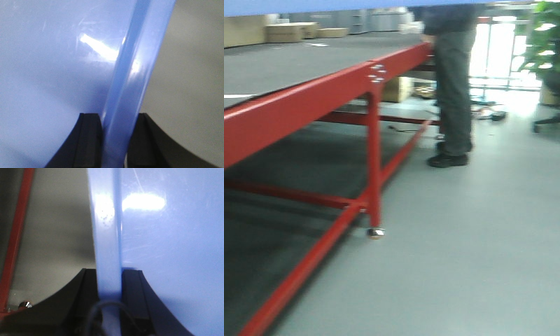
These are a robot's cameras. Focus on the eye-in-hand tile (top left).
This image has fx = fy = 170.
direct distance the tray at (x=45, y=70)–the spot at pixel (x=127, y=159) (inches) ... 4
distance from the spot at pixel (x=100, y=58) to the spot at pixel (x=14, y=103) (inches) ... 4
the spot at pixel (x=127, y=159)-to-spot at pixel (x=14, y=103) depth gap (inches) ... 3
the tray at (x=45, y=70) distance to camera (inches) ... 6
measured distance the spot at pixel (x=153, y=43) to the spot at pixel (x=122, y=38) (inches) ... 2
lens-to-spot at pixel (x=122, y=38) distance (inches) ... 6
